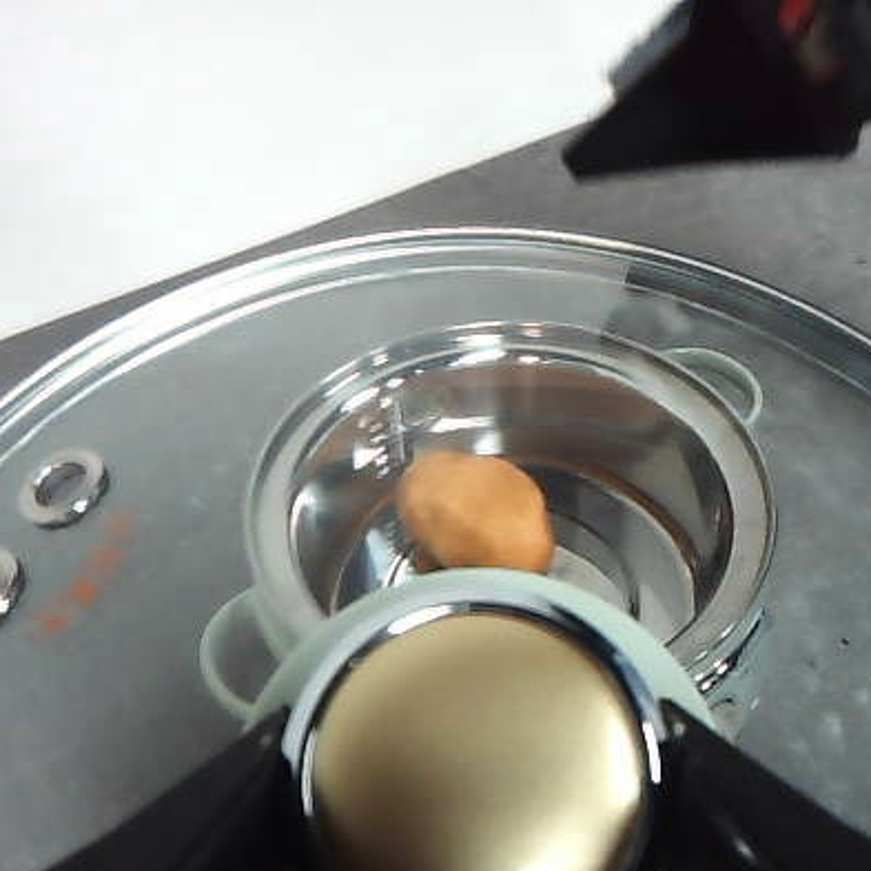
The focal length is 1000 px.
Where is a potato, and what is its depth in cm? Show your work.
Location: (475, 513)
Endpoints: (396, 506), (551, 513)
Size in the image = √((551 − 396)² + (513 − 506)²) = 155 px
Actual size ≈ 7.8 cm
Distance = focal length × actual size ÷ size in the image = 1000 × 7.8 ÷ 155 = 50.3 cm
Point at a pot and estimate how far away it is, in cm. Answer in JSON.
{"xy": [725, 479], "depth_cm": 47.1}
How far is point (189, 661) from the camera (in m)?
0.566
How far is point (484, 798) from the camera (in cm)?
10.4
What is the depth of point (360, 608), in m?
0.121
